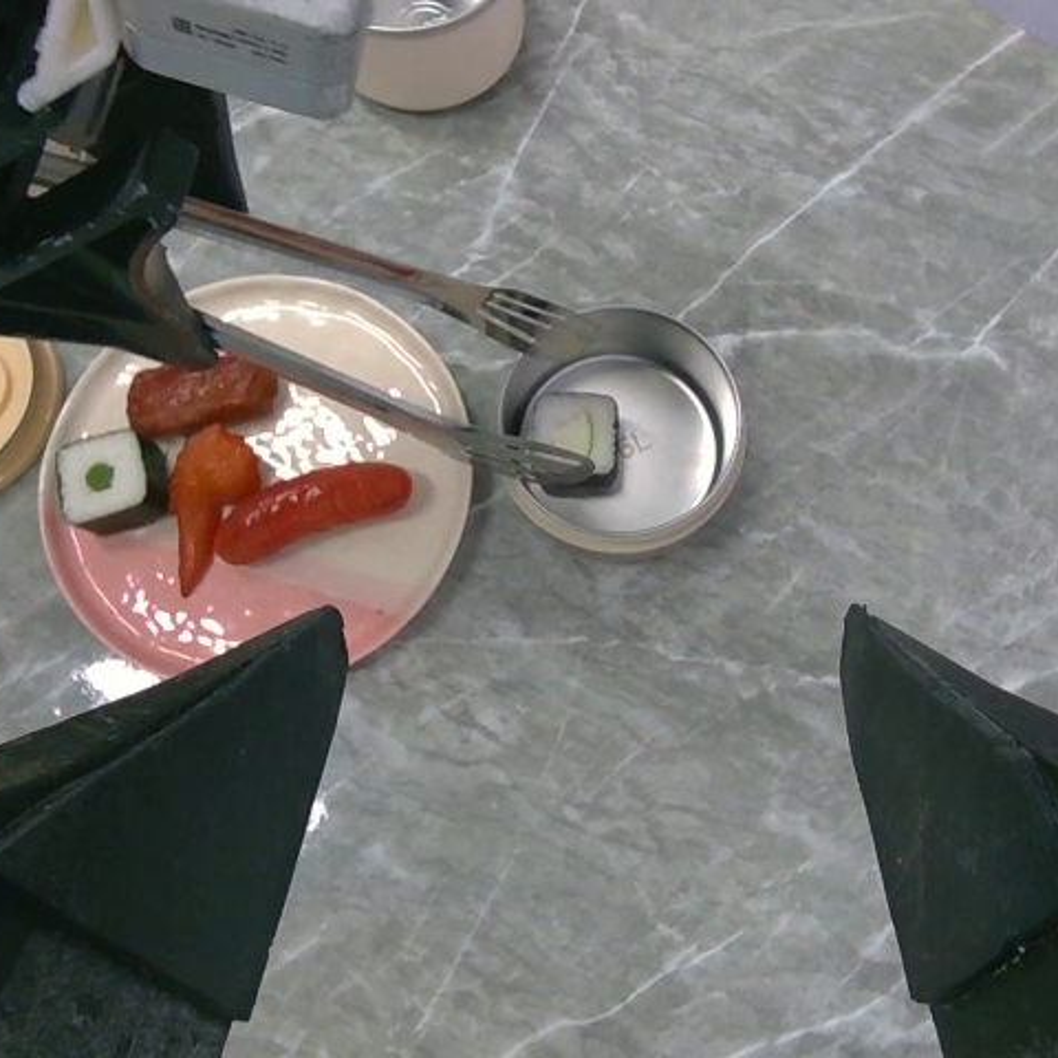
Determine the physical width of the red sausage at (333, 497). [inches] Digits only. 1.0
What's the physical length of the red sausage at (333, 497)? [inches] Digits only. 3.6
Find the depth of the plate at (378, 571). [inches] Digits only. 16.4
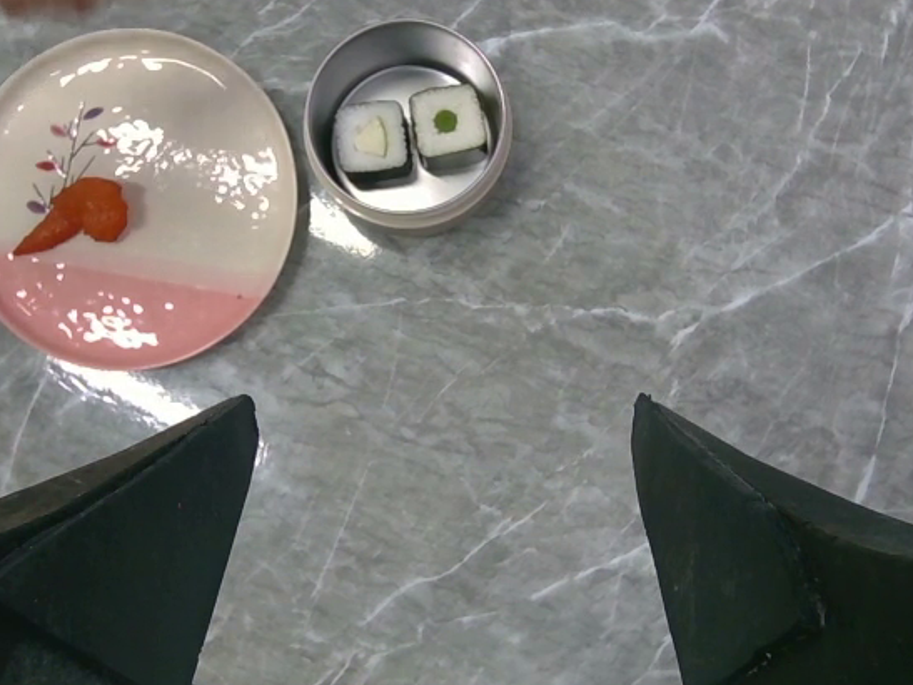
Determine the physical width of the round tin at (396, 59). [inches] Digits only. 4.5
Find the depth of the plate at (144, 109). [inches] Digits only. 15.9
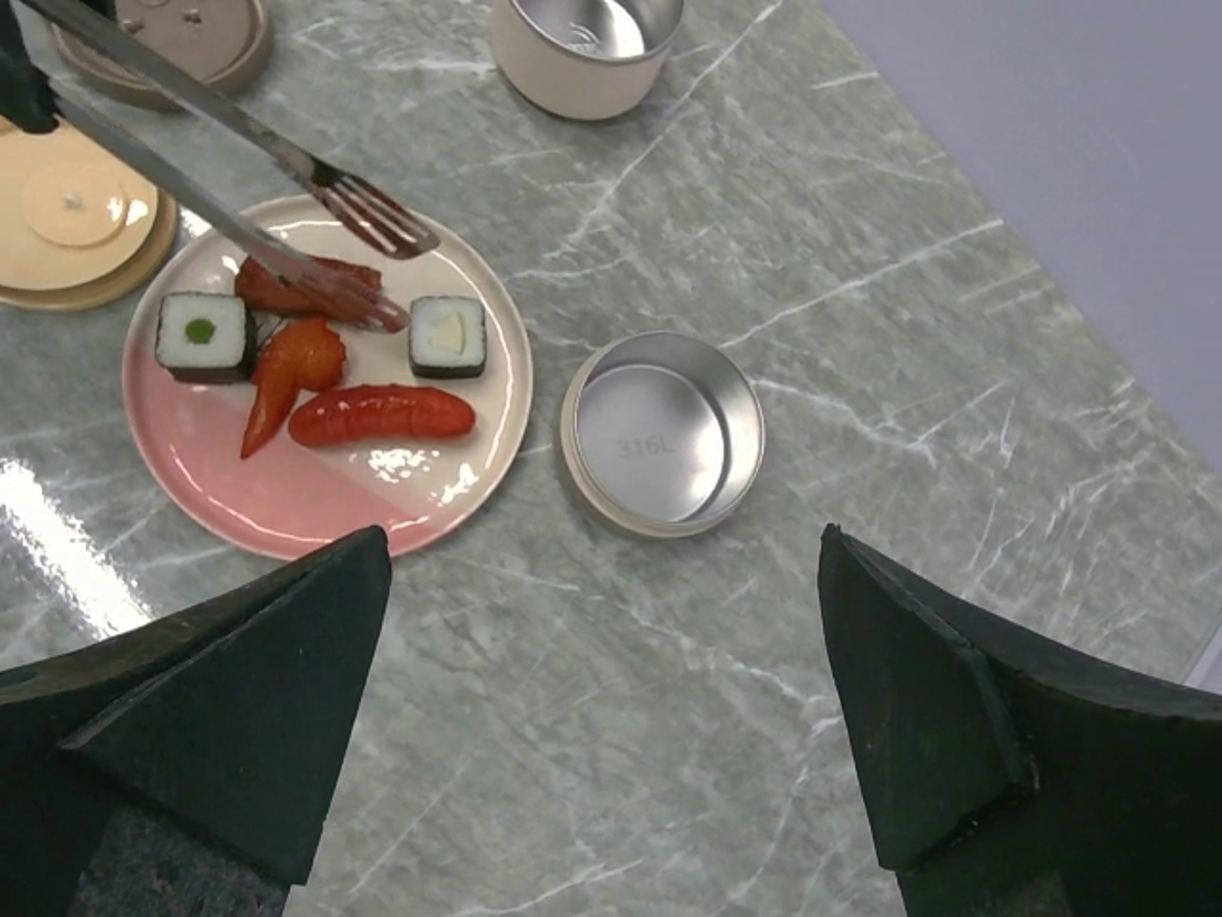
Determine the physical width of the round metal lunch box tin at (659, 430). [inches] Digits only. 4.6
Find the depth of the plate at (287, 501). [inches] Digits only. 15.4
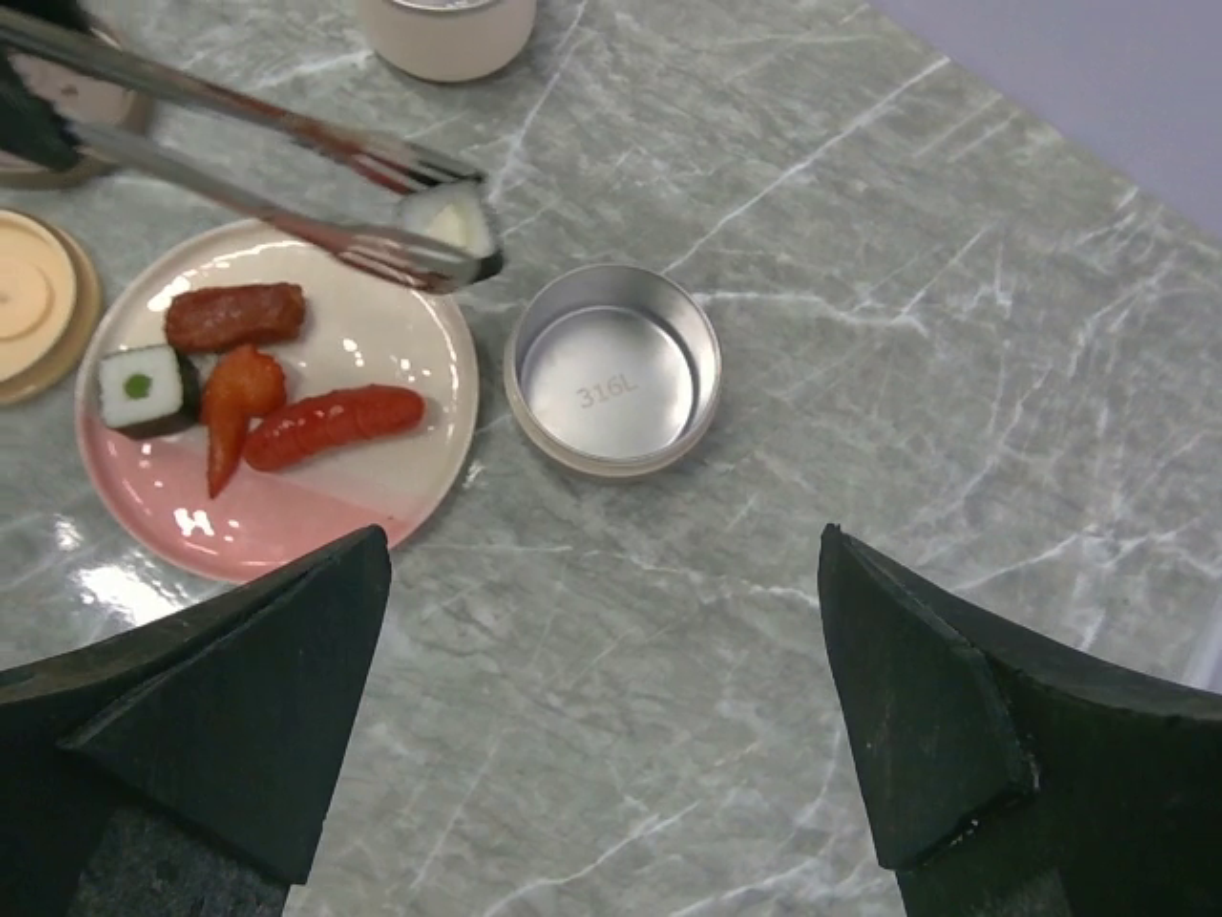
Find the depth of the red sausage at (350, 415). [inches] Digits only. 15.3
